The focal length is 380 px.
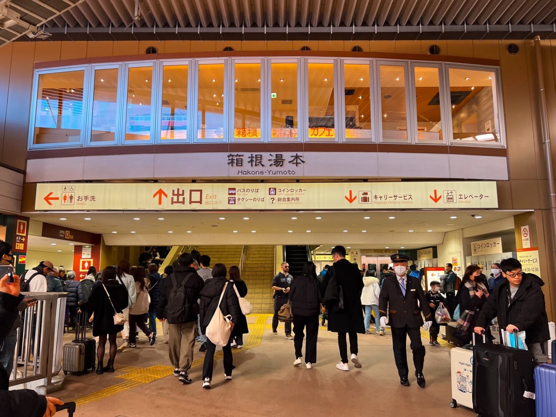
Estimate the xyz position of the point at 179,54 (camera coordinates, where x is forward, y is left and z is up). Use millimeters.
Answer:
(9500, 2450, 3863)

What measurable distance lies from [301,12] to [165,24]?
344cm

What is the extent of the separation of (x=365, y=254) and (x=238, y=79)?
43.0 feet

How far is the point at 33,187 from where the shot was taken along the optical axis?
9.32m

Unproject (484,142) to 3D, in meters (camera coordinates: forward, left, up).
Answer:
(9.40, -5.12, 1.63)

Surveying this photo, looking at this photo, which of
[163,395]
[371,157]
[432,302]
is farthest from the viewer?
[371,157]

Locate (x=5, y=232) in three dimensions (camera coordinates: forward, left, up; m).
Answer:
(9.25, 6.64, -0.59)

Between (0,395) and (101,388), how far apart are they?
340 centimetres

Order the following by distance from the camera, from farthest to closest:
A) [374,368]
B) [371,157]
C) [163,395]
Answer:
[371,157] → [374,368] → [163,395]

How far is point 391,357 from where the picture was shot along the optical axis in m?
6.30

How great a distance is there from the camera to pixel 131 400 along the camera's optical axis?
4.19m

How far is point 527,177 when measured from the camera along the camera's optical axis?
9.29 meters

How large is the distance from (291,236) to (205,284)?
8867 mm

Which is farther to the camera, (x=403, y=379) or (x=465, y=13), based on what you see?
(x=465, y=13)

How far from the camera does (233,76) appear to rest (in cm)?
940

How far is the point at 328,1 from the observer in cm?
888

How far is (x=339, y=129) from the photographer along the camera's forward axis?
30.0 feet

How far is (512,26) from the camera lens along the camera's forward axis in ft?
30.8

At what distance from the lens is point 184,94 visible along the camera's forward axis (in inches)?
369

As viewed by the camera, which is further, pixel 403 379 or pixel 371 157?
pixel 371 157

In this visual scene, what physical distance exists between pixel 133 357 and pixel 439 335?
21.4 feet

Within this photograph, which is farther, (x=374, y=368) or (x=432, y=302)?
(x=432, y=302)

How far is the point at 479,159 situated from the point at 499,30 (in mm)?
3270
